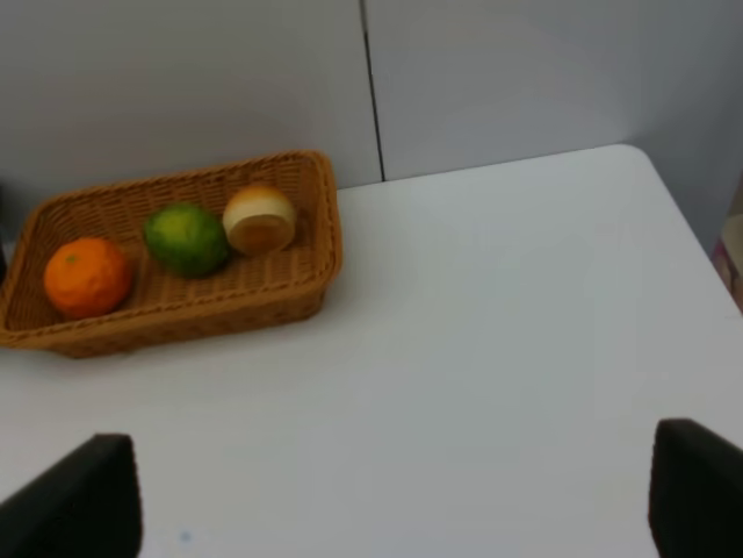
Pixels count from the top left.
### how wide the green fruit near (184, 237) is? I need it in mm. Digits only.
67

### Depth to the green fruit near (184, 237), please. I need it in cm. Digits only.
64

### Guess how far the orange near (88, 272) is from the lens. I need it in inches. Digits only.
25

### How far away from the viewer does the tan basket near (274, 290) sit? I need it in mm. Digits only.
570

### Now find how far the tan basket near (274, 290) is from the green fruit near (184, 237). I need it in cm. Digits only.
12

